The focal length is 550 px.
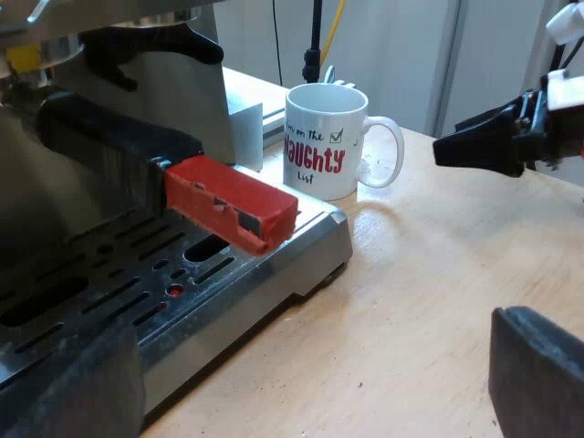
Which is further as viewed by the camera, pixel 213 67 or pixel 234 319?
pixel 213 67

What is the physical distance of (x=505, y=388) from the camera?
0.363 ft

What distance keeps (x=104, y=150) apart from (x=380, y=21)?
138.4 centimetres

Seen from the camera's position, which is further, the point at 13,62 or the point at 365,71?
the point at 365,71

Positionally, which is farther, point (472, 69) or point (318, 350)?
point (472, 69)

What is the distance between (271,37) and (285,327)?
1357 mm

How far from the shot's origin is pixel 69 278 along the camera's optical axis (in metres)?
0.36

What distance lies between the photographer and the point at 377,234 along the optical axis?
51.6cm

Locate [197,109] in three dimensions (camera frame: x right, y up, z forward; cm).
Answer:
(-8.0, 9.6, 43.4)

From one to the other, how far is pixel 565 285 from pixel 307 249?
0.743 ft

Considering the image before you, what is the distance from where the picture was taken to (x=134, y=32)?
32.1 cm

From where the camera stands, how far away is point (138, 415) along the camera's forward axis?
0.390ft

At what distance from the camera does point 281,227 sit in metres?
0.18

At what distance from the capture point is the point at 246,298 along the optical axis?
1.213 feet

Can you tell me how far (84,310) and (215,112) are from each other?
0.20 metres

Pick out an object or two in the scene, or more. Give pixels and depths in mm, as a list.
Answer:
- white mug [326,140]: 520 mm

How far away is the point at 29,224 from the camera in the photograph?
1.205 ft

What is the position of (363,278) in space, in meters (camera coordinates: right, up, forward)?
(0.053, -0.038, 0.459)
